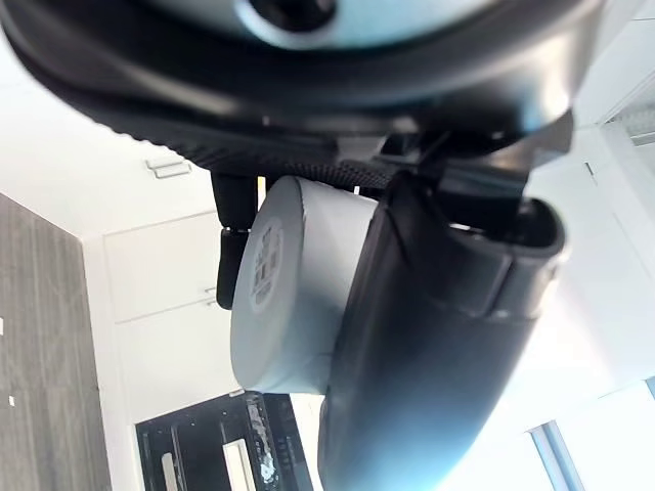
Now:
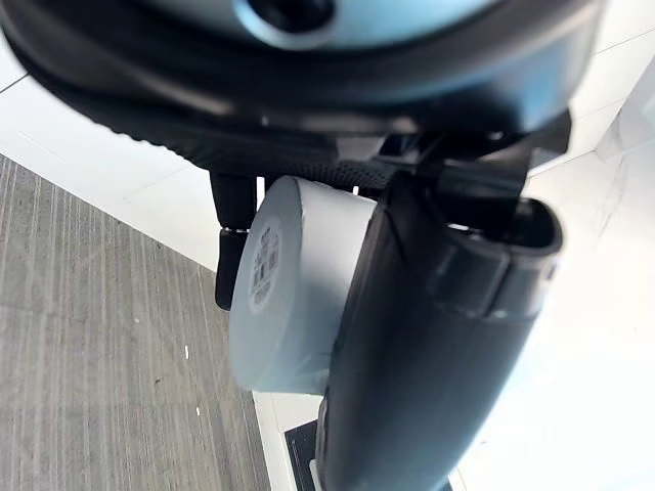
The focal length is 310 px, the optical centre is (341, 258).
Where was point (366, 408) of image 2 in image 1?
on the gripper
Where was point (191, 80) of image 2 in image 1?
on the gripper
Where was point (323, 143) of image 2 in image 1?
on the gripper
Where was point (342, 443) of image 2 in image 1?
on the gripper
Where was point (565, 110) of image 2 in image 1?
on the gripper
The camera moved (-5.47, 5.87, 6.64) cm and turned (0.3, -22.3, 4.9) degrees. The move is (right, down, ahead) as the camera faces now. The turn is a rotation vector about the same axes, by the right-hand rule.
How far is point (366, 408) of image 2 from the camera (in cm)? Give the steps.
In image 1: it moves with the camera, so can't triangulate
Depth: about 7.5 cm
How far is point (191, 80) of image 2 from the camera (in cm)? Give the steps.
In image 1: it moves with the camera, so can't triangulate
Depth: about 4.2 cm
